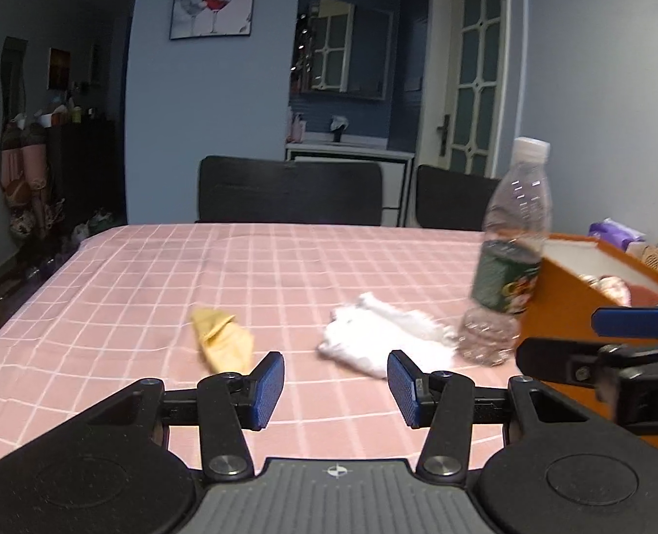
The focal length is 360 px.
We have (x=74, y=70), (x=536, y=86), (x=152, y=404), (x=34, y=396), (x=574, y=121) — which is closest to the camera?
(x=152, y=404)

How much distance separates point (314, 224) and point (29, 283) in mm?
2209

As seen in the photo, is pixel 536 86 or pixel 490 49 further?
pixel 490 49

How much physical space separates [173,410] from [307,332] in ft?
0.98

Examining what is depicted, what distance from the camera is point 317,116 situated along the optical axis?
2.42 metres

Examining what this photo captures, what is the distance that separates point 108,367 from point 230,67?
1.85 metres

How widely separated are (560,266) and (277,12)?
197.1cm

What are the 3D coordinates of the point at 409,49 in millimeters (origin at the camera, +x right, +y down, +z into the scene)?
(532, -1473, 2110)

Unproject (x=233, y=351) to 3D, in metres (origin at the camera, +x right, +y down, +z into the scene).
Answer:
(-0.091, 0.079, 0.332)

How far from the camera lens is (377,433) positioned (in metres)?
0.26

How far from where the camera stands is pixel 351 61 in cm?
229.4

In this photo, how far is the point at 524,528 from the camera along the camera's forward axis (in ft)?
0.13

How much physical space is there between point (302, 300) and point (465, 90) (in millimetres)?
1818

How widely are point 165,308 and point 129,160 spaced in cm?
179.5

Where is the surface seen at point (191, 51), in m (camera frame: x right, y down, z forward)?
(-0.738, -1.156, 1.613)

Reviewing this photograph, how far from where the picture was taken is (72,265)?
484 millimetres

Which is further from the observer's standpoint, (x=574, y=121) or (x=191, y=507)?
(x=574, y=121)

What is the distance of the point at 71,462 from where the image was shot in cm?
5.0

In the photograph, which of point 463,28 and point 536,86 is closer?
point 536,86

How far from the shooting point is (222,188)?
74.8 centimetres

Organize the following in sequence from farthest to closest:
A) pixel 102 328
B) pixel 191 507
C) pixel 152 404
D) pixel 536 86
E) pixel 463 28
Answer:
pixel 463 28 → pixel 536 86 → pixel 102 328 → pixel 152 404 → pixel 191 507

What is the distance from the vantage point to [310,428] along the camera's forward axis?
10.18 inches

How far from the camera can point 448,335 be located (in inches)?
13.63
